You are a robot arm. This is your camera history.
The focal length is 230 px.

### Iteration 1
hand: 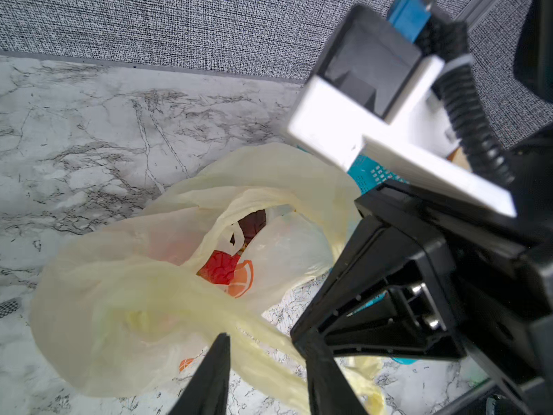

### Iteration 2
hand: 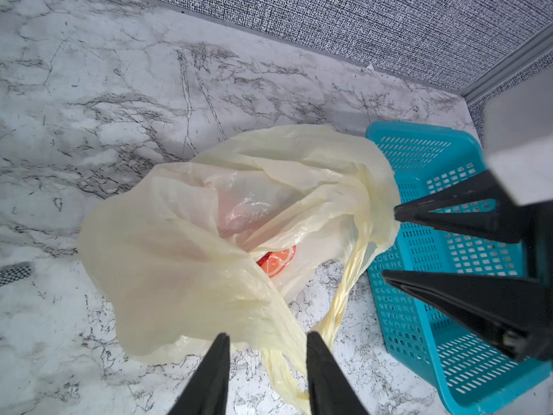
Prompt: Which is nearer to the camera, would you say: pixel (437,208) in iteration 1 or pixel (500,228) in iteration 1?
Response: pixel (500,228) in iteration 1

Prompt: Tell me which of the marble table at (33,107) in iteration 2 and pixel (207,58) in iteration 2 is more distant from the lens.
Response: pixel (207,58) in iteration 2


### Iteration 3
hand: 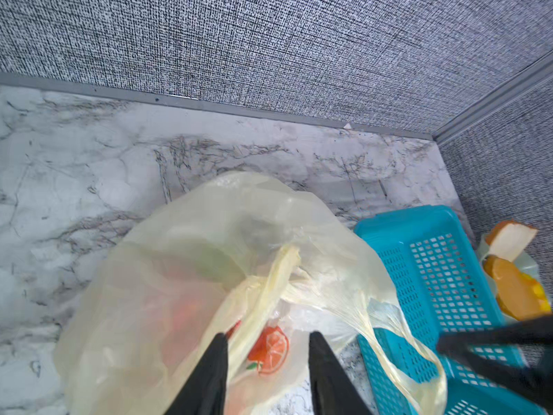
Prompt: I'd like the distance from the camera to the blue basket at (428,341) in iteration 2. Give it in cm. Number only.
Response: 26.2

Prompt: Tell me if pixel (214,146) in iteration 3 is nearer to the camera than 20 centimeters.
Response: No


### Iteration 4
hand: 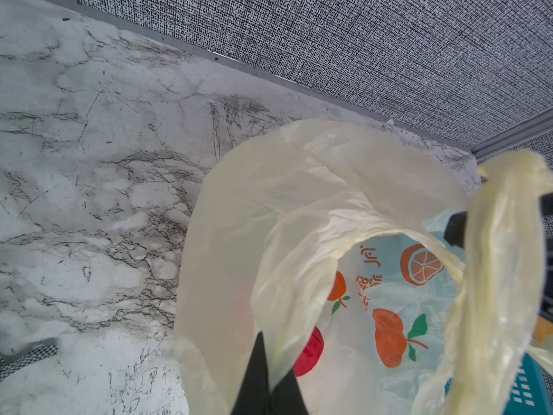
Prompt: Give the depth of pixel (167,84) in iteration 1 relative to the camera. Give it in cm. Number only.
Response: 46.9

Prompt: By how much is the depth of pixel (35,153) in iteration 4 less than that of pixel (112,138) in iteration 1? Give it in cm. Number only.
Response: 13.0

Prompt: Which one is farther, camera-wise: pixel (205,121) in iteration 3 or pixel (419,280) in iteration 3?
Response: pixel (419,280) in iteration 3

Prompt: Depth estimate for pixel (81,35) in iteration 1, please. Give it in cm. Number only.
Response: 42.3

